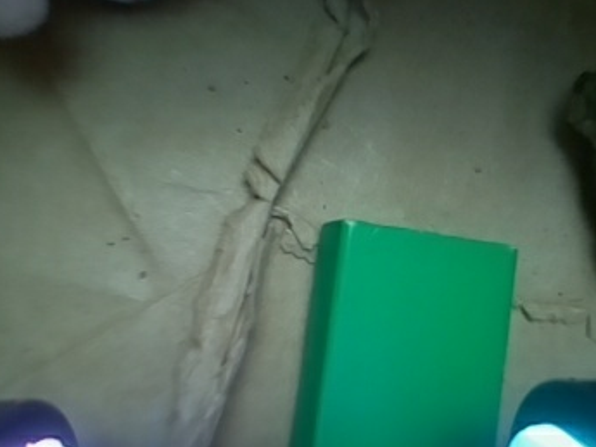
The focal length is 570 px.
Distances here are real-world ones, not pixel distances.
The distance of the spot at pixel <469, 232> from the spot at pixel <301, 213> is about 0.03 metres.
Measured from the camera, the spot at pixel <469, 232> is 0.10 metres away.
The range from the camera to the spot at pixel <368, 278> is 0.09 metres.
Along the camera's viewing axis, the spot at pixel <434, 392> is 0.09 metres out.
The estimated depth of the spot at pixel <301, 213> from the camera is 0.10 metres.
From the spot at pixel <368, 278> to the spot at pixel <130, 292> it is 0.04 metres.
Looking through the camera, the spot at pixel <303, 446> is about 0.09 metres away.
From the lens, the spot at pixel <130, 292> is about 0.09 metres away.
